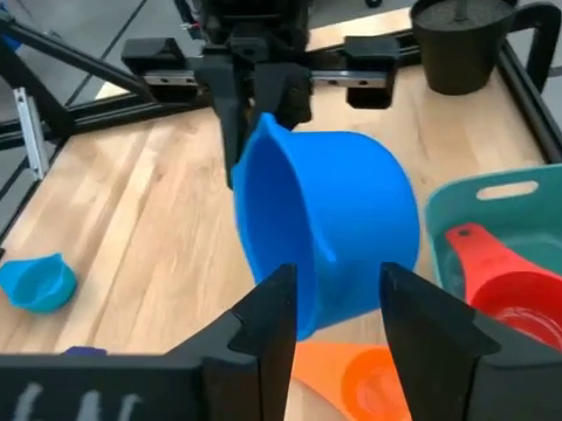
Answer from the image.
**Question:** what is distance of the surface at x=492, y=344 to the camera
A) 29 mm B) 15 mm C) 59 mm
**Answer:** C)

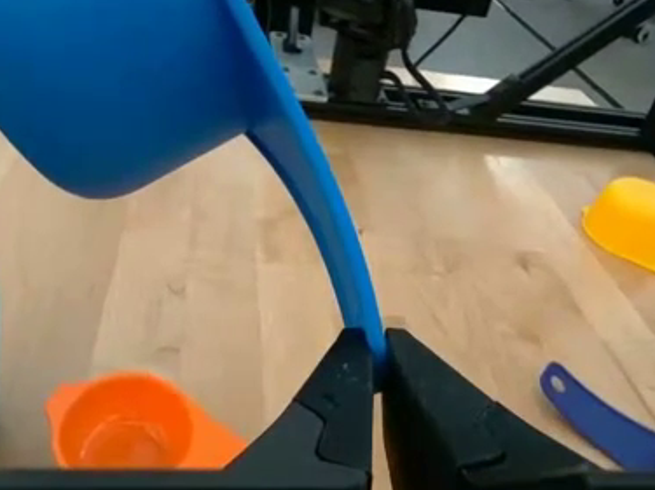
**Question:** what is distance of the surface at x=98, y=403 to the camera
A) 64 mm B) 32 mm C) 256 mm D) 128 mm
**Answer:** C)

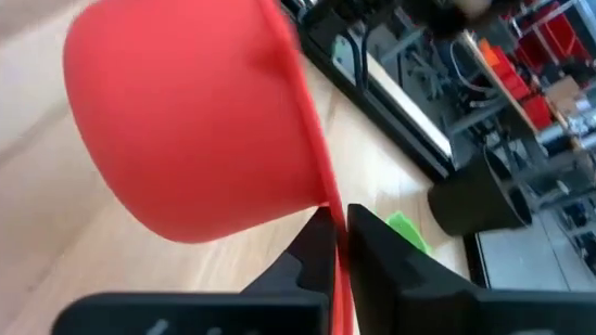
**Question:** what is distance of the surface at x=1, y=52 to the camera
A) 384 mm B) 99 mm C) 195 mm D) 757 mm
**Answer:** C)

